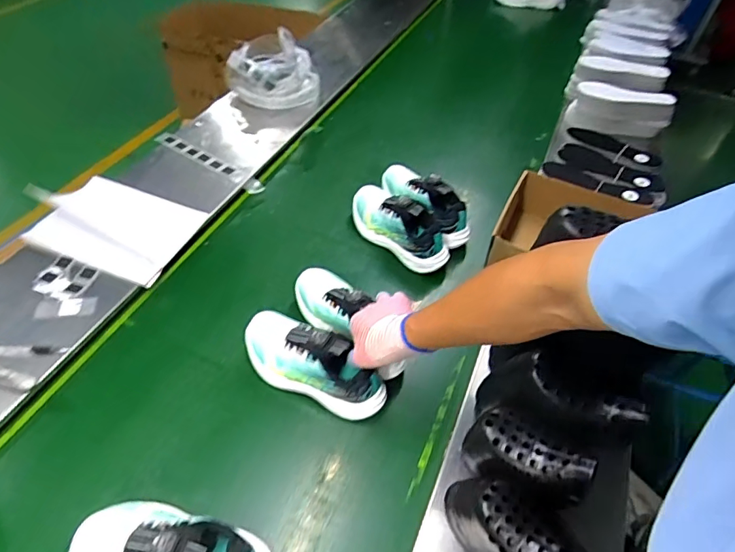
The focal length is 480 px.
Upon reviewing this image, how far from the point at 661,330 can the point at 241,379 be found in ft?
1.934

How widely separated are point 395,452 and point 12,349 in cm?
58.8

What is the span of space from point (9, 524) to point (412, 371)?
22.19 inches

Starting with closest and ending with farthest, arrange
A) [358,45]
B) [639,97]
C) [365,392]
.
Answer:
[365,392]
[639,97]
[358,45]

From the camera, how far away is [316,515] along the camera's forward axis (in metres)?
0.621

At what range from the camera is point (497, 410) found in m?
0.546

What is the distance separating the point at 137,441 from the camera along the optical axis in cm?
67.5

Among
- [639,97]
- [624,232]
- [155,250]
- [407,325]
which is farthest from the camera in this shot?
[639,97]

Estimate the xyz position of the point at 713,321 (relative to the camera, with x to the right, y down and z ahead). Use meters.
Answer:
(0.199, 0.026, 0.274)

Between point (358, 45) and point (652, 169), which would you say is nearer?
point (652, 169)

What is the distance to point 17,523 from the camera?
1.956ft

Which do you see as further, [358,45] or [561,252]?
[358,45]

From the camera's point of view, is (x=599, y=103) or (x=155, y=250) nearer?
(x=155, y=250)

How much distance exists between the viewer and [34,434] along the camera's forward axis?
0.670 meters

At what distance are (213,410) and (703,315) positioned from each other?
631 millimetres

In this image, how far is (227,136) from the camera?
119.5 centimetres

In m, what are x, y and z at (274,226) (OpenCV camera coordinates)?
(-0.188, -0.100, 0.967)

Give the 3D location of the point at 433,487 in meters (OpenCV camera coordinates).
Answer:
(0.088, 0.282, 0.633)

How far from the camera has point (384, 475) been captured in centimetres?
65.9

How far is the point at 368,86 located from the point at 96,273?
2.991 ft

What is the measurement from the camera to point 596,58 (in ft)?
4.094

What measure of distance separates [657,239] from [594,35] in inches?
57.08

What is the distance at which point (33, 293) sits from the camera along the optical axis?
0.783m
